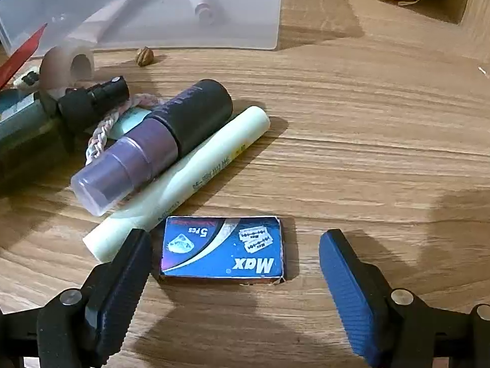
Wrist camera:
Query: If the camera stays put, does the pale green tube need to go right or left to end up horizontally centred?
Result: right
Query: the spot where the pale green tube at 159,200 is: what camera-relative move (left/right, up/down, forward/back) gets the purple bottle at 193,116 there? No need to be exact.
Result: left 13 millimetres, then down 37 millimetres, then back 13 millimetres
Query: Compared to the pale green tube, does the blue razor-blade box at 243,249 lie to the left or the right in this wrist-camera image?
Result: right
Query: To land on the purple bottle, should the blue razor-blade box at 243,249 move up or down on screen?
Result: up
